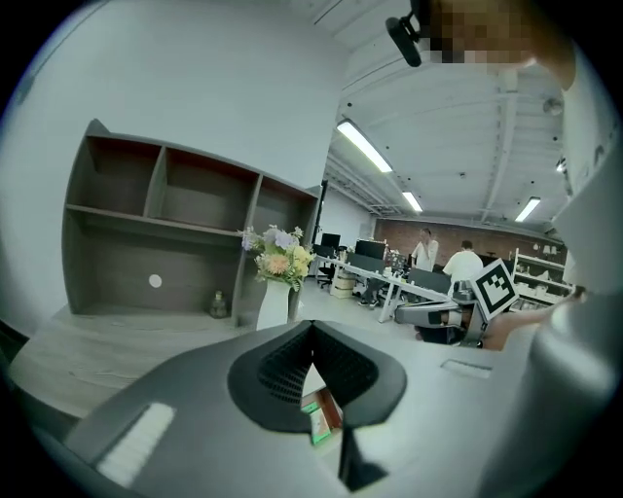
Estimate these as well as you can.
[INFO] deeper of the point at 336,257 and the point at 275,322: the point at 336,257
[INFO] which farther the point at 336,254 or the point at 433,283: the point at 336,254
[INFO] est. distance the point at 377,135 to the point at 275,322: 2.7 m
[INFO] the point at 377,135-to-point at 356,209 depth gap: 3.0 m
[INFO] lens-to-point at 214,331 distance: 0.4 m
